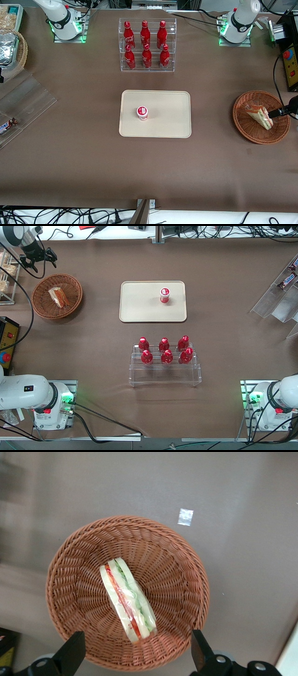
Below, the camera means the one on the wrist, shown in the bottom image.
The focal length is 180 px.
is the sandwich seen at (x=128, y=601) thinner than 9 cm across
[A] Yes [B] No
[A]
Depth of the sandwich seen at (x=128, y=601) from the viewer?
[A] 17.6 cm [B] 28.0 cm
[B]
